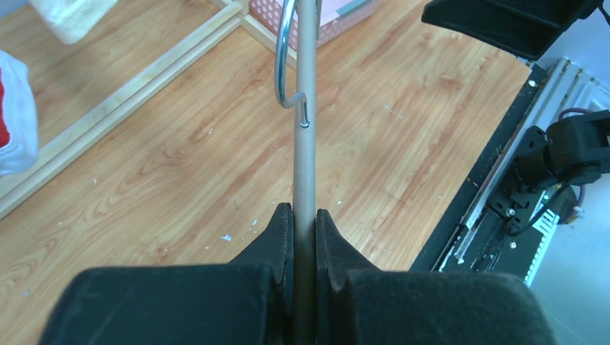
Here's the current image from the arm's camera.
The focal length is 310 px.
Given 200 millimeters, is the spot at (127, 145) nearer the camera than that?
No.
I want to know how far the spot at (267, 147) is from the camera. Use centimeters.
About 46.7 centimeters.
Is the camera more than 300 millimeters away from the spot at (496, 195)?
Yes.
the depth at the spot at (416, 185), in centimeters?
About 48.9 centimeters.
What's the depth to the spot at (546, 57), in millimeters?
About 652 millimeters.
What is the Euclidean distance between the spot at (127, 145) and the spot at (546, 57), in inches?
About 32.2 inches.
